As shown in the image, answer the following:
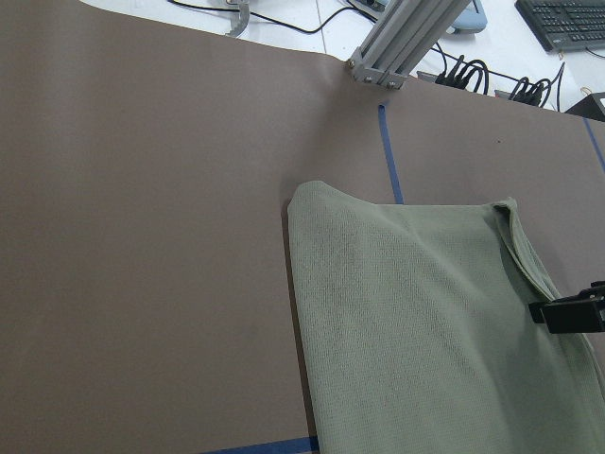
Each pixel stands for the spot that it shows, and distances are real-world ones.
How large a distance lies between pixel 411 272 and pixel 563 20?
928mm

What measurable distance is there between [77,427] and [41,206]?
0.519 ft

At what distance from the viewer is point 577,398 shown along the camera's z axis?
45.4 centimetres

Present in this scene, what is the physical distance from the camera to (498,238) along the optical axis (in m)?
0.499

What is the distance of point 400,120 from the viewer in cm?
52.0

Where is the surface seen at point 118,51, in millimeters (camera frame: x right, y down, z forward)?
(-170, -164, 404)

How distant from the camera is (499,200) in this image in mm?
536

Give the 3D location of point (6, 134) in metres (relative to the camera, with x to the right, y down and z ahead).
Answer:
(-0.227, -0.073, 0.336)

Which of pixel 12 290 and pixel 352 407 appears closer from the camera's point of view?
pixel 12 290

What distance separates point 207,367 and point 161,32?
0.322 metres

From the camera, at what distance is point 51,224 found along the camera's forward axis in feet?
1.059

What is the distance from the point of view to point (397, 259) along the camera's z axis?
1.412 feet

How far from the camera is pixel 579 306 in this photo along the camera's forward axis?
425mm

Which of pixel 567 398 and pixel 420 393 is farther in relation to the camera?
pixel 567 398

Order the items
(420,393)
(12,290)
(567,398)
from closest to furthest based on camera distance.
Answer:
1. (12,290)
2. (420,393)
3. (567,398)

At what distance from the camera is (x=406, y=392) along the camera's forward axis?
0.380 m

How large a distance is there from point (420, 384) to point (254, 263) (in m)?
0.181

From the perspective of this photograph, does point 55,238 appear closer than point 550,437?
Yes

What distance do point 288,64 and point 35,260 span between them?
318 mm

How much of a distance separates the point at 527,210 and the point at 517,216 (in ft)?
0.154

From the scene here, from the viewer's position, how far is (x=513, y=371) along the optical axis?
0.435 metres

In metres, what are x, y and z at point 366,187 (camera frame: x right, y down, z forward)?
(0.066, -0.044, 0.461)

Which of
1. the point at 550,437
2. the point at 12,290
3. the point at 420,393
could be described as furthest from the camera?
the point at 550,437
